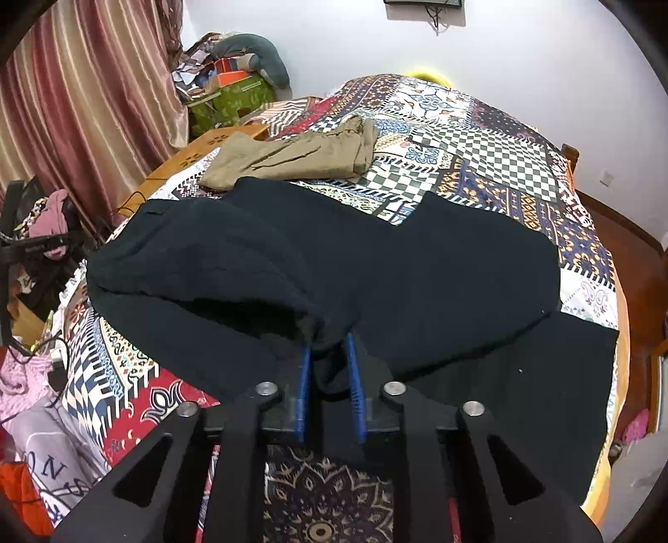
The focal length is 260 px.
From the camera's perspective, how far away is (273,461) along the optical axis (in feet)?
0.319

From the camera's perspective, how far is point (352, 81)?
0.625 metres

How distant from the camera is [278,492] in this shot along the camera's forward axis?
86 millimetres

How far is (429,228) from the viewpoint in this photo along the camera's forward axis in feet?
0.724

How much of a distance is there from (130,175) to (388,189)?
5.421 ft

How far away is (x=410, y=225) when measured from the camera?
8.82 inches

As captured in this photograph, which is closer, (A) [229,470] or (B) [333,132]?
(A) [229,470]

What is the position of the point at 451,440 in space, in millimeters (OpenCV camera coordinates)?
(40, 51, 62)

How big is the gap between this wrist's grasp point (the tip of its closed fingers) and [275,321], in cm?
3.4

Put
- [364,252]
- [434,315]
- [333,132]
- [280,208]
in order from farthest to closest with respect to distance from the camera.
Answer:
[333,132] > [280,208] > [364,252] > [434,315]

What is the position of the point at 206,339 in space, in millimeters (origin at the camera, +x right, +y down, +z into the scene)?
(-72, 37, 142)

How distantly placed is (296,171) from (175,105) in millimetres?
1709

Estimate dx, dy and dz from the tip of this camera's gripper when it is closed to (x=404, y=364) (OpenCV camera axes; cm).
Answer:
(4.2, 1.1, 0.3)

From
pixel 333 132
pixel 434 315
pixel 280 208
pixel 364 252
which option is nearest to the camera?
pixel 434 315

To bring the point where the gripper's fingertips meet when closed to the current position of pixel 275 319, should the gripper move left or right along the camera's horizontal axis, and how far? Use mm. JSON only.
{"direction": "left", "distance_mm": 29}

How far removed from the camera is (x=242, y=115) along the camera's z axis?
3.460 feet

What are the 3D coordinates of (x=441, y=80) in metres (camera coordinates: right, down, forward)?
(0.626, -1.060, 0.984)

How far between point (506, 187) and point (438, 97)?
1.283 ft

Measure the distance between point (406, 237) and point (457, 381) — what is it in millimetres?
127

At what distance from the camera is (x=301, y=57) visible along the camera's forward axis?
1187 millimetres

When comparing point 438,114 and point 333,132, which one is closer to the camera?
point 333,132

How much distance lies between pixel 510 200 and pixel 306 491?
15.65 inches

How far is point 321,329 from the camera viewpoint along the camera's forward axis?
0.413 ft

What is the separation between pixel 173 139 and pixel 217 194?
145.6 centimetres

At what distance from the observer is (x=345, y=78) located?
48.04 inches

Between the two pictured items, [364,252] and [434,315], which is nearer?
[434,315]

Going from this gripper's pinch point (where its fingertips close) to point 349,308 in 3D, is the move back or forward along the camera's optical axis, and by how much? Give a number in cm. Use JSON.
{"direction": "forward", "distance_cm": 3.2}
